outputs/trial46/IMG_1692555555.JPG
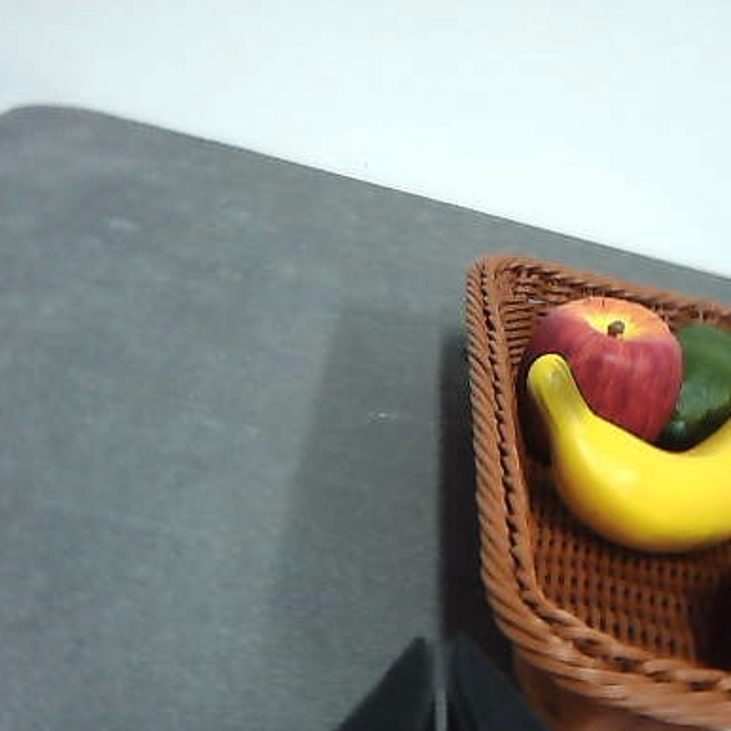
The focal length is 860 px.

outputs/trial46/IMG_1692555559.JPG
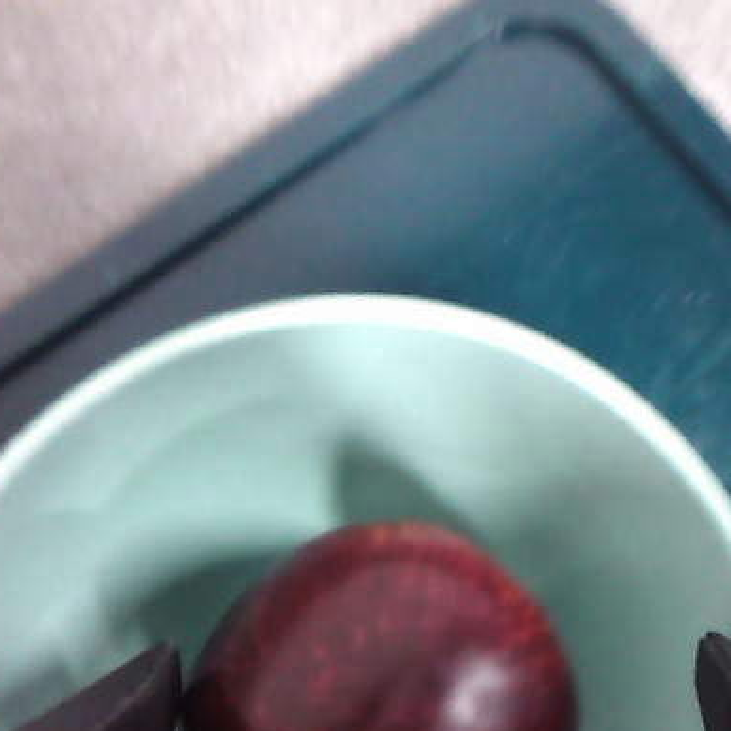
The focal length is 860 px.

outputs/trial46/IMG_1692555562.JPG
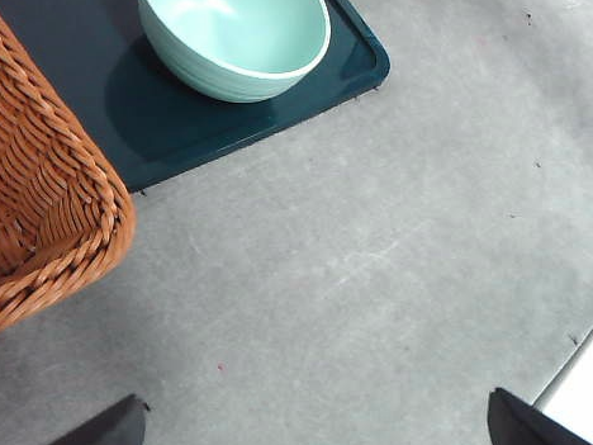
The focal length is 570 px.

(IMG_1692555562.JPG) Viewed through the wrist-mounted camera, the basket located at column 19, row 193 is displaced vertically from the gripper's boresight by 0.8cm up.
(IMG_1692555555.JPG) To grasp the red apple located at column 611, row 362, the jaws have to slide right.
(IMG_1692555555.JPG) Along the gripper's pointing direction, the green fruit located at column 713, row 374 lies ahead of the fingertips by 28.1cm.
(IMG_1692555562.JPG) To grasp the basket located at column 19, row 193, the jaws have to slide left.
